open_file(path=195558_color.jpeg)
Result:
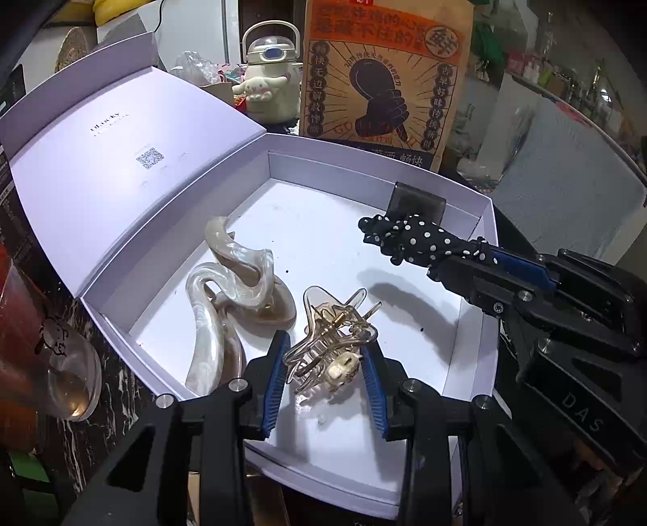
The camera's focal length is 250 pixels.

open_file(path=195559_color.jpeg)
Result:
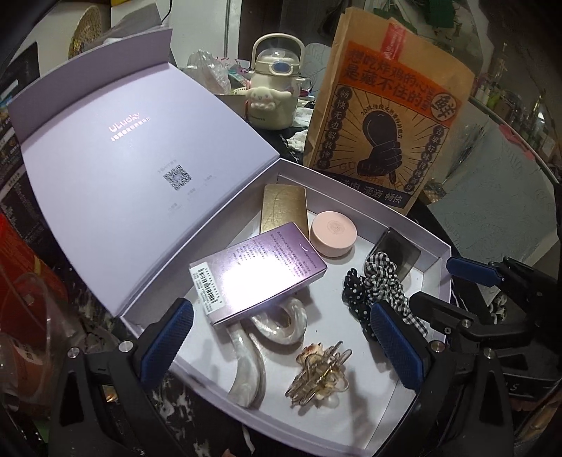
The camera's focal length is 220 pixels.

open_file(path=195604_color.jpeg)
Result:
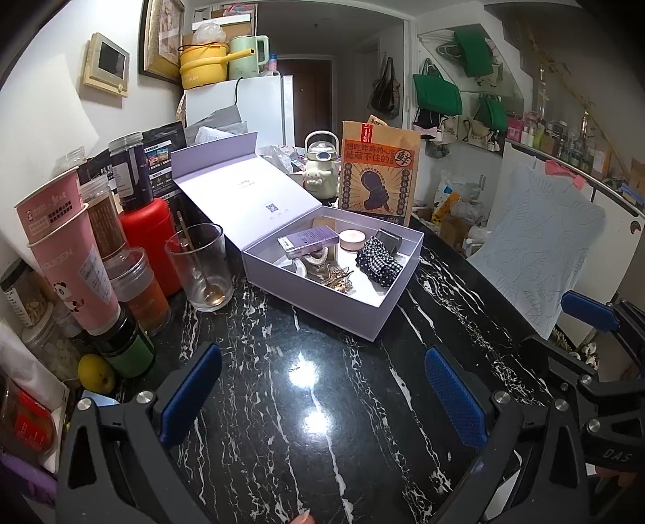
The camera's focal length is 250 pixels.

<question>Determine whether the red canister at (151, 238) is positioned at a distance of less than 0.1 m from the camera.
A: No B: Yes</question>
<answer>A: No</answer>
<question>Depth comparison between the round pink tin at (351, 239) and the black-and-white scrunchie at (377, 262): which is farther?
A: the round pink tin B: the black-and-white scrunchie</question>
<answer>A: the round pink tin</answer>
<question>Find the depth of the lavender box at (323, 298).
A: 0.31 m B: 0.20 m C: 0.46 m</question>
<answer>A: 0.31 m</answer>
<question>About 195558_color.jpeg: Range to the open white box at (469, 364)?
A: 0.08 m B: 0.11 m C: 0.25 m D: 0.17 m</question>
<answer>B: 0.11 m</answer>
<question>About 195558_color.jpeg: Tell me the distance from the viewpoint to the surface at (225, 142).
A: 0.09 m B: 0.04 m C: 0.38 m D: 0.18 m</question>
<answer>D: 0.18 m</answer>
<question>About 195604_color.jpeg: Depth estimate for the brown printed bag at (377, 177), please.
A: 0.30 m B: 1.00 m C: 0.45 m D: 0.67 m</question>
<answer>C: 0.45 m</answer>
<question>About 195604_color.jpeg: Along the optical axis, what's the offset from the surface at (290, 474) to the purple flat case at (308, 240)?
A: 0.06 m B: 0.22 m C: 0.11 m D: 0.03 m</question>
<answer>B: 0.22 m</answer>
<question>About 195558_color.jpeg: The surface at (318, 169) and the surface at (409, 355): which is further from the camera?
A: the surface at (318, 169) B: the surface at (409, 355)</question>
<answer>A: the surface at (318, 169)</answer>
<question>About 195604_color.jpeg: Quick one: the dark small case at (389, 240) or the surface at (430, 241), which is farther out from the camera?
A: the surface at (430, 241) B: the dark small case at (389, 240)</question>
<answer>A: the surface at (430, 241)</answer>
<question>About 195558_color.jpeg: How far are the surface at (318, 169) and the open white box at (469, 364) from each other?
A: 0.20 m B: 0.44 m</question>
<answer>A: 0.20 m</answer>
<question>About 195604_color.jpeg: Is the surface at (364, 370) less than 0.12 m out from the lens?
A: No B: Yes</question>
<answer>A: No</answer>
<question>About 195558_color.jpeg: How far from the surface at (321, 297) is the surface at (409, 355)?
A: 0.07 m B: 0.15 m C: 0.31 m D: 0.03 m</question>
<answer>A: 0.07 m</answer>
